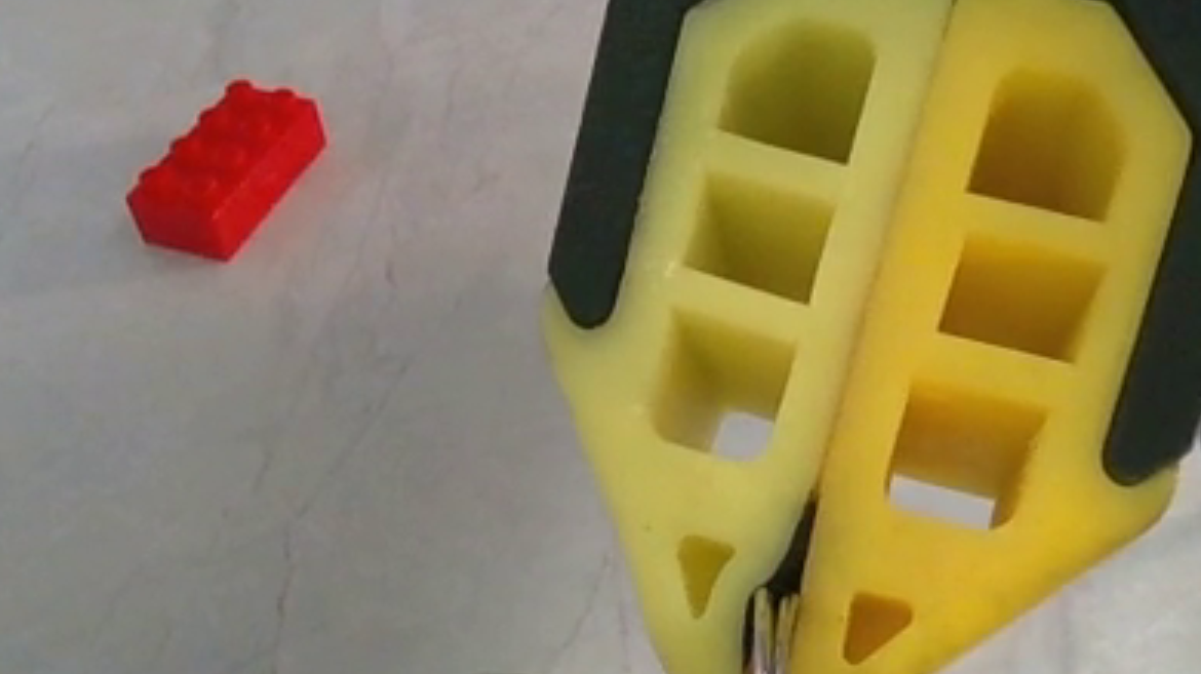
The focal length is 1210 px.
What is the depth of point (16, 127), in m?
0.426
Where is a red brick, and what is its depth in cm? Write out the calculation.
Pixel: (229, 170)
Edges: (155, 246), (305, 96)
Span in pixels = sqrt((305 - 155)^2 + (246 - 96)^2) = 212 px
Real span ≈ 6.9 cm
Depth = focal length * real span / span in pixels = 1210 * 6.9 / 212 = 39.4 cm
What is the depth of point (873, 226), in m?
0.090
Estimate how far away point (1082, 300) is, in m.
0.091
